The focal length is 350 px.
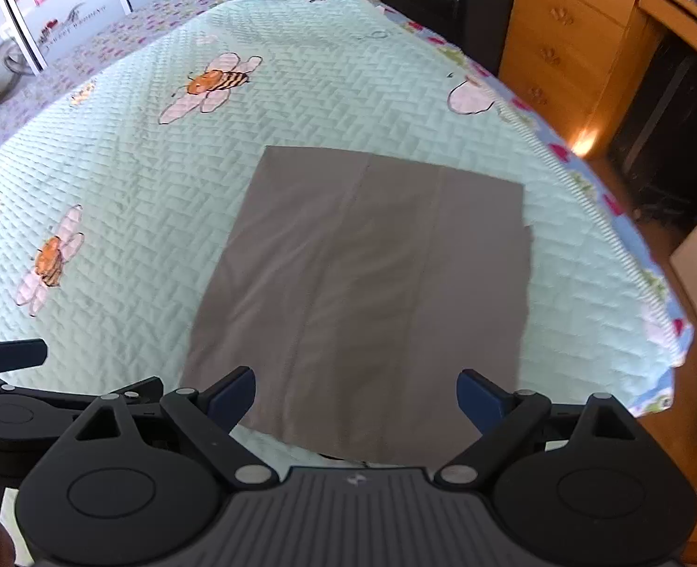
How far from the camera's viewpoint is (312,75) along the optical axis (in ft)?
1.311

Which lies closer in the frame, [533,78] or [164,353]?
[164,353]

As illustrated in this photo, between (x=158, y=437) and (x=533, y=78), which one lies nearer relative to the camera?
(x=158, y=437)

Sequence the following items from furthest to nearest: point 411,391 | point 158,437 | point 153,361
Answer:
1. point 153,361
2. point 411,391
3. point 158,437

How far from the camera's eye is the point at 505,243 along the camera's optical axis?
0.794ft

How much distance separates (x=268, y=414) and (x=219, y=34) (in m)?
0.677

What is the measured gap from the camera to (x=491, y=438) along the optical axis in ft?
0.221

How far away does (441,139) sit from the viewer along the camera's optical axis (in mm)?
319

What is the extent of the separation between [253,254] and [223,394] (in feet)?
0.559

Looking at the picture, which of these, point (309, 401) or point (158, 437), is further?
point (309, 401)

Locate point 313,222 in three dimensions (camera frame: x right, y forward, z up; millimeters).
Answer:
(-27, 266, 46)

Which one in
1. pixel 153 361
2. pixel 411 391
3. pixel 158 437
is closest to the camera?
pixel 158 437

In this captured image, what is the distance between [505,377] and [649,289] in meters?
0.161

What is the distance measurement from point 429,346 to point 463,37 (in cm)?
117.2

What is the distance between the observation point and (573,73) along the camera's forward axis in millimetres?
715

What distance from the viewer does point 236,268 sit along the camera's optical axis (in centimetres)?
26.1

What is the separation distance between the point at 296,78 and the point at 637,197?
41.08 inches

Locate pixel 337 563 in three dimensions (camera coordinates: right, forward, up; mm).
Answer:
(-2, 37, -38)

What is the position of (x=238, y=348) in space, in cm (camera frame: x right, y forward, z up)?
(-7.6, 23.2, -4.5)

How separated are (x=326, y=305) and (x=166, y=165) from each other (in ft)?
0.922

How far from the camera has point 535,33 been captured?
749mm

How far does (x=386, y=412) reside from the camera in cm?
19.9

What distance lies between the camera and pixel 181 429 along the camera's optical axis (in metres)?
0.069
